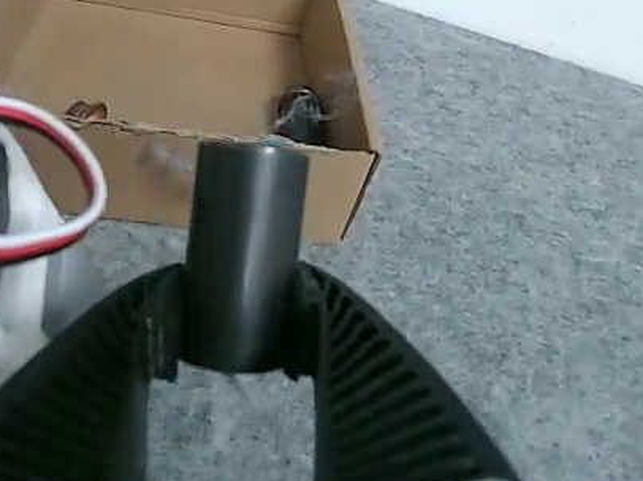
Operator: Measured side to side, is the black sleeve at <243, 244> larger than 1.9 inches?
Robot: No.
